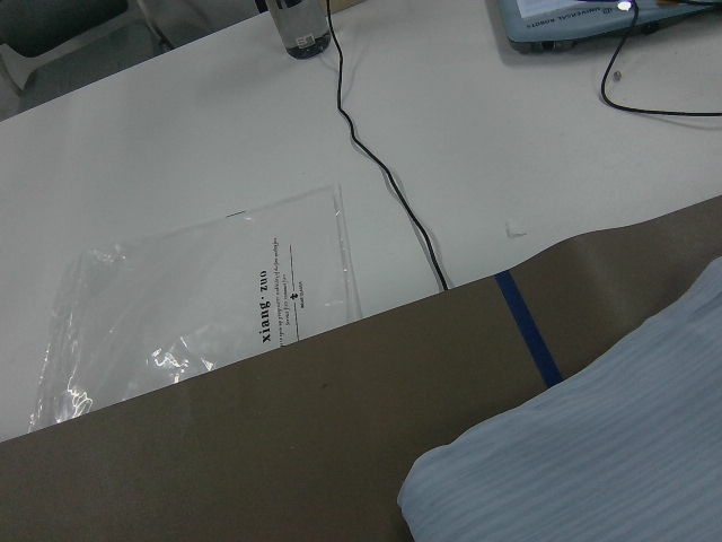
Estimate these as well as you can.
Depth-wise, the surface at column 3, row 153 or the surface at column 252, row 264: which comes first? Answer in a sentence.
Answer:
The nearer to the camera, of the surface at column 3, row 153 and the surface at column 252, row 264, is the surface at column 252, row 264.
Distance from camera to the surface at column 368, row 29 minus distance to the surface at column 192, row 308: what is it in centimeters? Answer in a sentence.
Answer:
Seen from the camera, the surface at column 368, row 29 lies further off than the surface at column 192, row 308 by about 20.0 cm.
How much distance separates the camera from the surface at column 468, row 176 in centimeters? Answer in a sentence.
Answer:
The camera sees the surface at column 468, row 176 at a depth of 54.6 cm.
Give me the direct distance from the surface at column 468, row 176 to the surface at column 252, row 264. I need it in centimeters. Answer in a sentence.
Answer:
Between the surface at column 468, row 176 and the surface at column 252, row 264, the distance is 24.6 cm.
